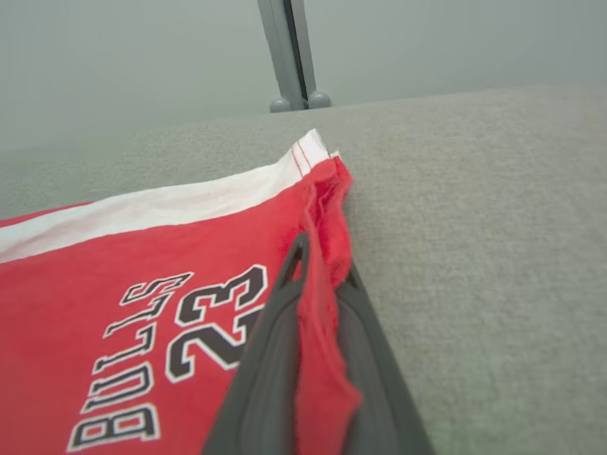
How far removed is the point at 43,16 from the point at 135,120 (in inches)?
7.66

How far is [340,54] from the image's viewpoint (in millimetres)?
484

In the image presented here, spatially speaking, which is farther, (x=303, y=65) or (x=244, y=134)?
(x=303, y=65)

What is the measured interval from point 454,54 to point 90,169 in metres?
0.511

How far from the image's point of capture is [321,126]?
0.781 feet

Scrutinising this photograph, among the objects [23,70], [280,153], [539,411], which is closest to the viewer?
[539,411]

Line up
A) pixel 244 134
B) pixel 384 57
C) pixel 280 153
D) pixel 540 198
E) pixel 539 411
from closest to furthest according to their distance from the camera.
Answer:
pixel 539 411 < pixel 540 198 < pixel 280 153 < pixel 244 134 < pixel 384 57

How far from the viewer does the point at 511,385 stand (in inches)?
3.84

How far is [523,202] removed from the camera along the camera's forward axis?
0.147 metres

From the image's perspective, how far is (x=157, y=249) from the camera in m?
0.149

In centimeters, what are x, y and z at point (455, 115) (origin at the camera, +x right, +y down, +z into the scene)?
(11.1, -8.2, 21.7)

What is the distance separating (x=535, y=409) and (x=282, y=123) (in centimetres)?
23.5

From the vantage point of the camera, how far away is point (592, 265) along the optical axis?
11.9 centimetres

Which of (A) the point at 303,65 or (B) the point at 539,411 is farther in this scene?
(A) the point at 303,65

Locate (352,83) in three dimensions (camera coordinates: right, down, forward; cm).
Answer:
(8.3, -24.7, 51.5)

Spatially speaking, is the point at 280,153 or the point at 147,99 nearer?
the point at 280,153

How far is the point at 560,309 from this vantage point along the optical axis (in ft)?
0.362

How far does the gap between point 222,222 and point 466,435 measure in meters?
0.130

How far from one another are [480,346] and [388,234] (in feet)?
0.202

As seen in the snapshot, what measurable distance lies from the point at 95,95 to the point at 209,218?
572 mm

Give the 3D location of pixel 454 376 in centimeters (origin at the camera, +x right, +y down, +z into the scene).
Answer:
(5.2, 5.1, 10.2)

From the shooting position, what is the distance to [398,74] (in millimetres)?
497

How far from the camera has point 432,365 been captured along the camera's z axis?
10.6cm
